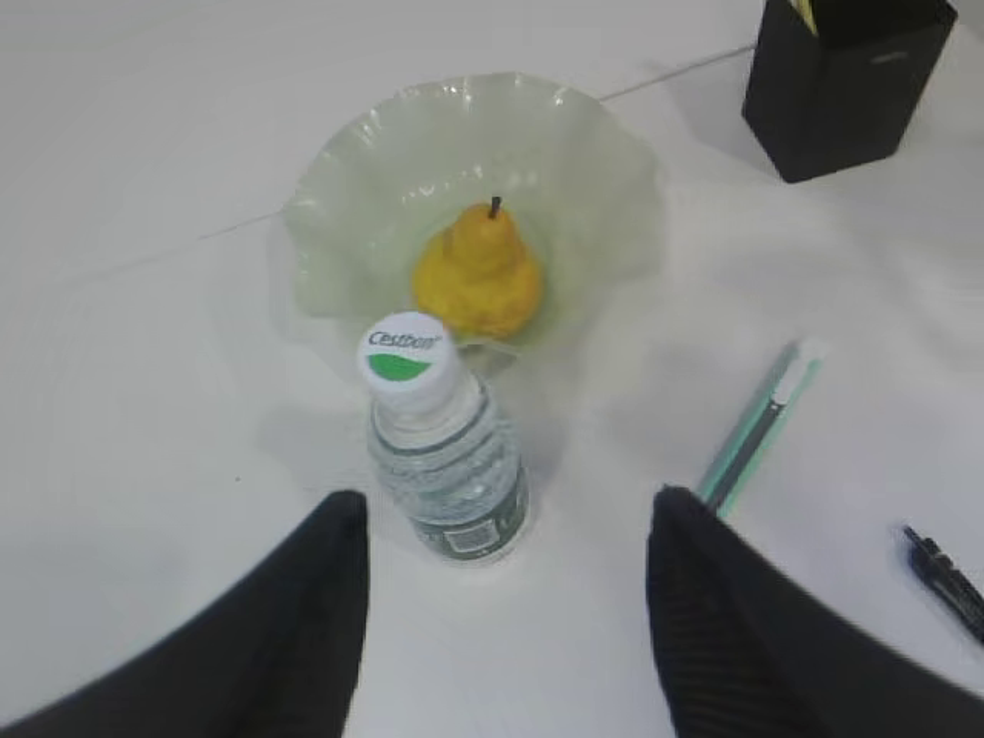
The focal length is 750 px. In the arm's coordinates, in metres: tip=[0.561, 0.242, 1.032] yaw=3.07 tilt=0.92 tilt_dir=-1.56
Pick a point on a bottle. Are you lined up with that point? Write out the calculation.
Bottle: pixel (442, 438)
Spot straight below the gripper: (562, 717)
Gap right in the image: about -0.034 m
Gap up in the image: about 0.075 m
Image right, in the arm's axes = (cos(yaw), sin(yaw)) = (cos(3.07), sin(3.07)) = (-0.997, 0.072)
Image up, in the arm's axes = (-sin(yaw), cos(yaw)) = (-0.072, -0.997)
Move = gap right * image right + gap up * image up = -0.034 * (-0.997, 0.072) + 0.075 * (-0.072, -0.997) = (0.028, -0.077) m
New position = tip + move = (0.561, 0.242) + (0.028, -0.077) = (0.589, 0.165) m
Distance to move = sqrt(0.028^2 + (-0.077)^2) = 0.082 m
Lined up (within 0.02 m)? 0.082 >= 0.02, so no
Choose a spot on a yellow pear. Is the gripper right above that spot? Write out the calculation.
Yellow pear: pixel (477, 275)
Spot straight below the gripper: (562, 717)
Gap right in the image: about -0.035 m
Gap up in the image: about 0.204 m
Image right, in the arm's axes = (cos(yaw), sin(yaw)) = (cos(3.07), sin(3.07)) = (-0.997, 0.072)
Image up, in the arm's axes = (-sin(yaw), cos(yaw)) = (-0.072, -0.997)
Move = gap right * image right + gap up * image up = -0.035 * (-0.997, 0.072) + 0.204 * (-0.072, -0.997) = (0.020, -0.206) m
New position = tip + move = (0.561, 0.242) + (0.020, -0.206) = (0.581, 0.036) m
Distance to move = sqrt(0.020^2 + (-0.206)^2) = 0.207 m
Lined up (within 0.02 m)? 0.207 >= 0.02, so no
